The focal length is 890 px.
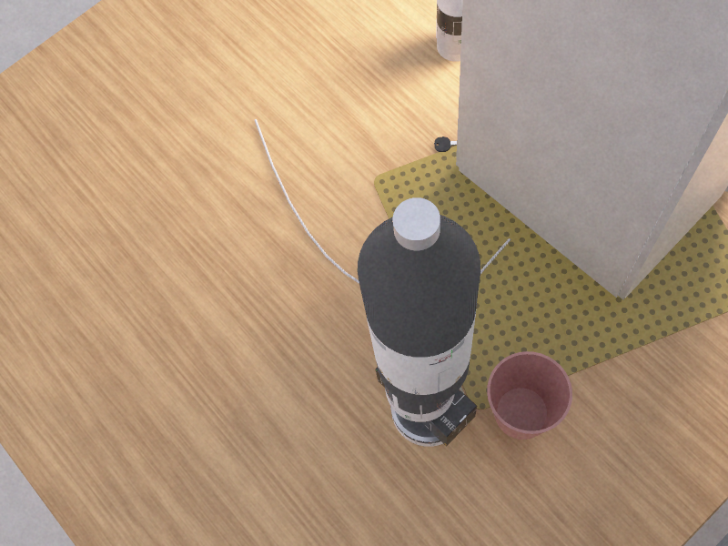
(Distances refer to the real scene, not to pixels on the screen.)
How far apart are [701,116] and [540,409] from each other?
1.388 ft

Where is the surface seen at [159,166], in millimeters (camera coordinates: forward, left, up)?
(1179, 271, 141)

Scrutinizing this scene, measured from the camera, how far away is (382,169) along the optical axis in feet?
3.781

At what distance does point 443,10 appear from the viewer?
3.675ft

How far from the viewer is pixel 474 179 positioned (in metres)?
1.124

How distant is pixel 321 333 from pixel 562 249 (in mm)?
309

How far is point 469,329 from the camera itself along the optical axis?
0.691m

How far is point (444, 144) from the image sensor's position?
1153mm

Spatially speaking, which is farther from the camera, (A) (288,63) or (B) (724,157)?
(A) (288,63)

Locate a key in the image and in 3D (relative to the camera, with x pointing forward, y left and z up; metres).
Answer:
(443, 144), at (1.153, -0.103, 0.167)

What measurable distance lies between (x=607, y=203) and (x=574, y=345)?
0.203 m

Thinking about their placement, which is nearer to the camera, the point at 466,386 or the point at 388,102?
the point at 466,386

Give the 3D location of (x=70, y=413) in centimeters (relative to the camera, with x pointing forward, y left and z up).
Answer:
(105.9, 35.0, -16.8)

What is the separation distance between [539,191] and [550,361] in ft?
0.653

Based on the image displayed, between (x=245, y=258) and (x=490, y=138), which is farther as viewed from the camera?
(x=245, y=258)

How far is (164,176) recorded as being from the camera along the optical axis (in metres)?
1.173

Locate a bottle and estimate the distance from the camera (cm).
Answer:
(420, 301), 60.2 cm

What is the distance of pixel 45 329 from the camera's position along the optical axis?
1.103m

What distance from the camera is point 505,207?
111.5 centimetres
